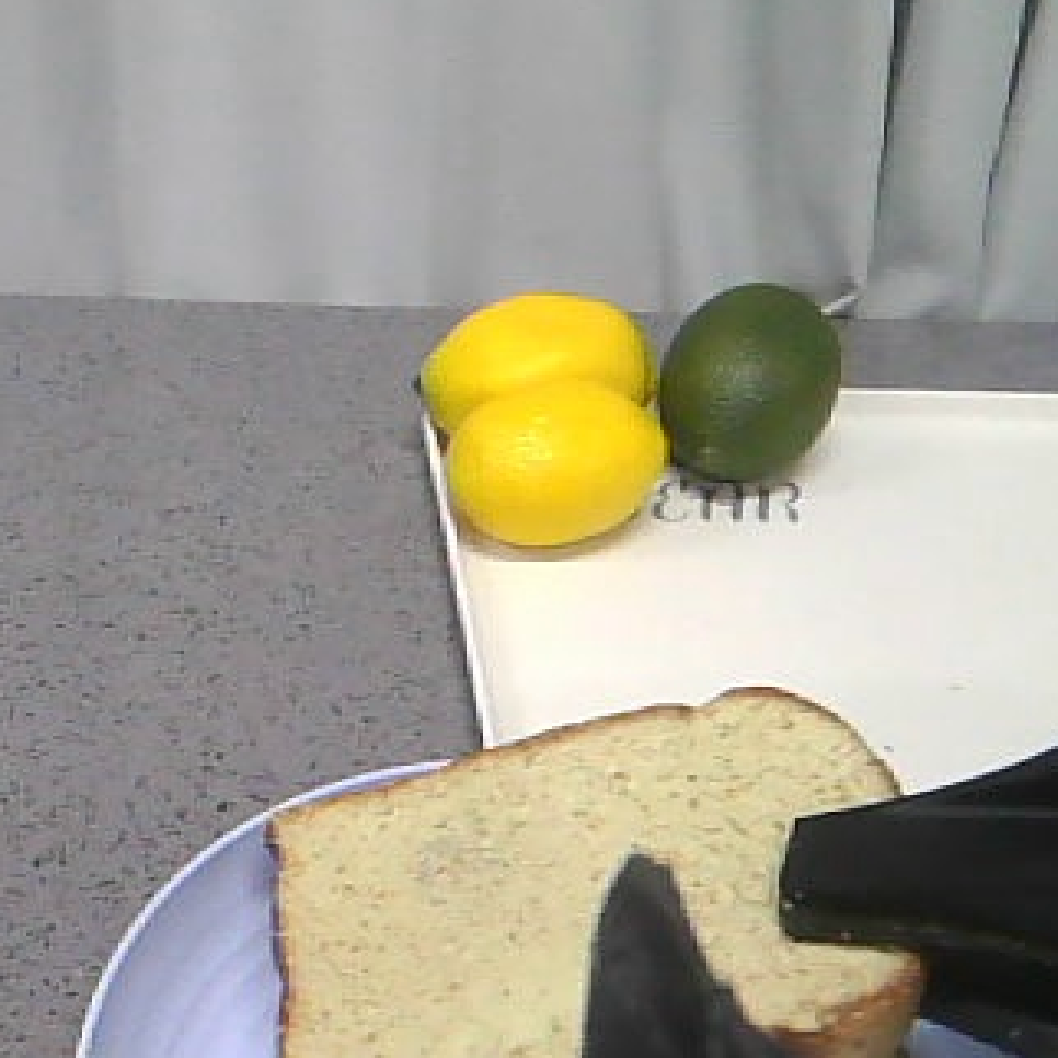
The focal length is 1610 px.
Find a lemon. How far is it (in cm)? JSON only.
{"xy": [556, 461], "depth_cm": 55.3}
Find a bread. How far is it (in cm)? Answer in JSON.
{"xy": [438, 895], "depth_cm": 36.4}
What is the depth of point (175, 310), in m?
0.73
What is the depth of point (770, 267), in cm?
74.8
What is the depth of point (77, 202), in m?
0.71
